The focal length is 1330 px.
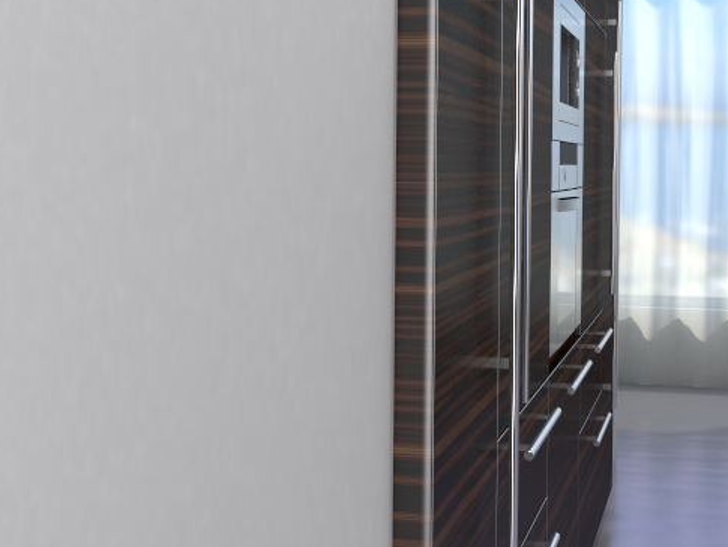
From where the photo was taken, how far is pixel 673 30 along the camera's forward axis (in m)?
8.44

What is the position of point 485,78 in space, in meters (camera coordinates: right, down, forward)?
(0.22, -0.34, 2.34)

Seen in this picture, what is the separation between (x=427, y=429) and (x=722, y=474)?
457 centimetres

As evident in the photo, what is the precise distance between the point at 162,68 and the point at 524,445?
1.81 metres

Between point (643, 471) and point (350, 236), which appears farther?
point (643, 471)

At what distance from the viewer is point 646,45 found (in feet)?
27.8

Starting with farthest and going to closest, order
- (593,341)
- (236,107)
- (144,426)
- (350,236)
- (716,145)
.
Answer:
(716,145), (593,341), (350,236), (236,107), (144,426)

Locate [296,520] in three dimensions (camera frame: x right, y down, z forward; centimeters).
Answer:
(-8, 28, 155)

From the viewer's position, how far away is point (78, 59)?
99 cm

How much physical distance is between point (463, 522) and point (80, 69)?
4.65 feet

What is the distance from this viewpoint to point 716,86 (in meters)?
8.36

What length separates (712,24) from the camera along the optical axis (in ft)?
27.3

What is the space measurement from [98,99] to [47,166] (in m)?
0.09

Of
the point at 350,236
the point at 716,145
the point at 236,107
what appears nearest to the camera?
the point at 236,107

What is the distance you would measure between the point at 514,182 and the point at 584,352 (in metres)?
1.89

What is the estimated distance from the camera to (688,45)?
842 cm

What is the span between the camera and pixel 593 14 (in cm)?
431

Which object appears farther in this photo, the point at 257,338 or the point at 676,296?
the point at 676,296

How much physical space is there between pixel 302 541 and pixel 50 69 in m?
0.79

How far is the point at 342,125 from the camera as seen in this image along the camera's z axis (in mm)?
1683

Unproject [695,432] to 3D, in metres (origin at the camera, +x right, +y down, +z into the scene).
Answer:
(1.78, 0.85, 7.19)

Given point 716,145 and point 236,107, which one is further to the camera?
point 716,145

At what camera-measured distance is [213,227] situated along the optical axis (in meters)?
1.26
